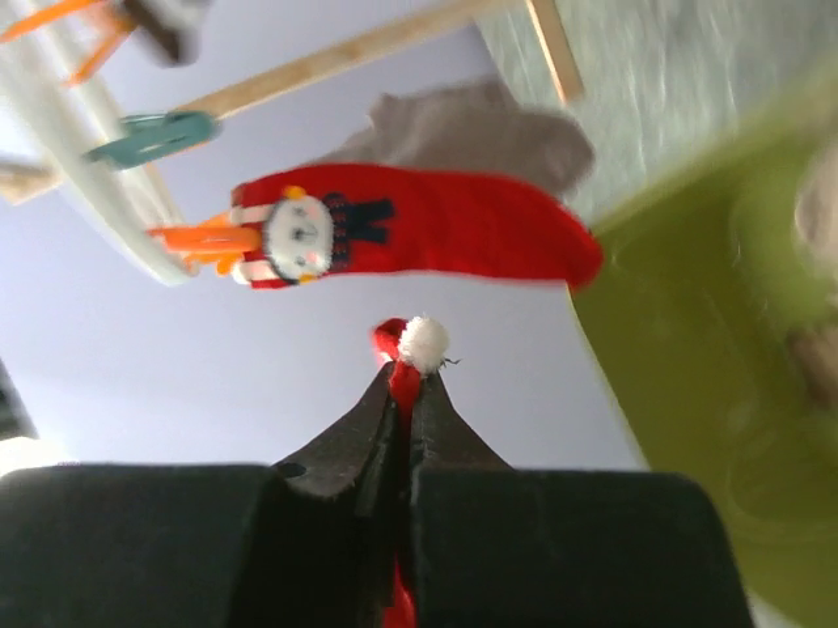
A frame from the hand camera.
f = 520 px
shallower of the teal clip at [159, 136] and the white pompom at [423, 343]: white pompom
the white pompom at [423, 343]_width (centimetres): 1.3
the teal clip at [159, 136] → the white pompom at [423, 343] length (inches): 7.6
